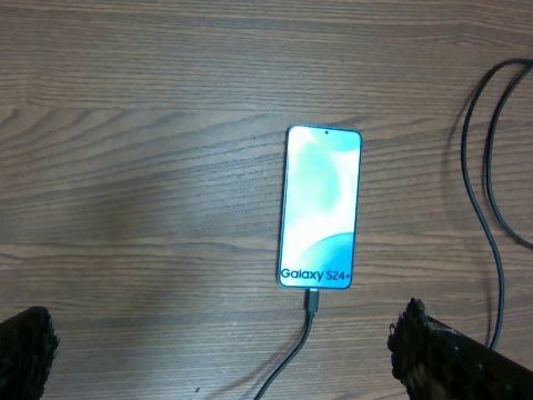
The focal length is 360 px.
What is the lateral distance, with direction, from the gripper tips to the phone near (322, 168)? In centimetres, please.
Right 9.0 cm

please estimate depth for the phone
In centimetres, please.
Approx. 35.2 cm

